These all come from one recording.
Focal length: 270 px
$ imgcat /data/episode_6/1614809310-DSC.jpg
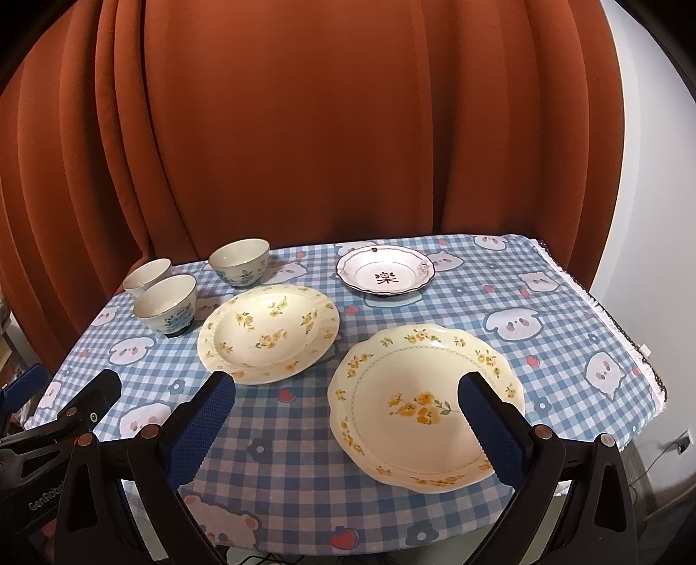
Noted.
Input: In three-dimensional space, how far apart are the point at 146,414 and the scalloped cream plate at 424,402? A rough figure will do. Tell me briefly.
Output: Roughly 0.36 m in a straight line.
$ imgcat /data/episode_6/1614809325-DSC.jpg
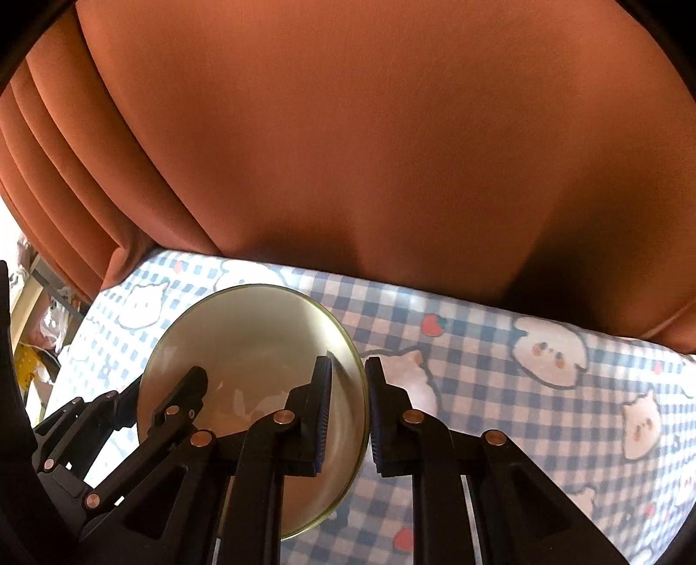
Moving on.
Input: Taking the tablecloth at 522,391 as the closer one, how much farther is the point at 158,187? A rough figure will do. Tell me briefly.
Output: The gap is 0.03 m.
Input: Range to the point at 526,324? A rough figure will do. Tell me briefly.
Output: 0.22 m.
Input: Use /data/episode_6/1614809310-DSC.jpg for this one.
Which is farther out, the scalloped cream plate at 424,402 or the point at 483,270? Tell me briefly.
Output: The point at 483,270 sits farther back.
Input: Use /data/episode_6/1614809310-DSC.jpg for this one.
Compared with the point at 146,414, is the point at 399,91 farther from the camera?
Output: Yes
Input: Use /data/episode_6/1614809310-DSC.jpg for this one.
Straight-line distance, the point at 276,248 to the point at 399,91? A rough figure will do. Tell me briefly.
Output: approx 0.46 m
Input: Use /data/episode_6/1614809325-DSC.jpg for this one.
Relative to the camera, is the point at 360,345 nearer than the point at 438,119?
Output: No
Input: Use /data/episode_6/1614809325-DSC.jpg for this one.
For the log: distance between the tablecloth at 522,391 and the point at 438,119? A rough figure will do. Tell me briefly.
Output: Close to 0.23 m.
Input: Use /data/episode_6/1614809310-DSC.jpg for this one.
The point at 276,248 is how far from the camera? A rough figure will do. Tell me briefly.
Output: 0.63 m.
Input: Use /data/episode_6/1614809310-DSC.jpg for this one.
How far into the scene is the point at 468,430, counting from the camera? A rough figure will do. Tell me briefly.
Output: About 0.24 m from the camera.
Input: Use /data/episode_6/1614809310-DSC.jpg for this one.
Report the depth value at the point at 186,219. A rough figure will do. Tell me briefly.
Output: About 0.56 m.
